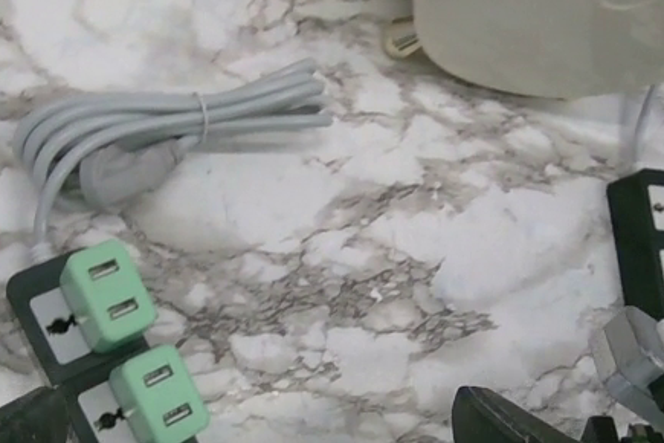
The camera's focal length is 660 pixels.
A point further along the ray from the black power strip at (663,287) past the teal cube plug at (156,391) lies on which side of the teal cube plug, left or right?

left

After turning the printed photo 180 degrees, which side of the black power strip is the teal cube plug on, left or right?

right

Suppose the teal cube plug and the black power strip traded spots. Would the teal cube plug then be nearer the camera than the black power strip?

no

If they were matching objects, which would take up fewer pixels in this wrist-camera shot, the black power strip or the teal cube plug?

the black power strip

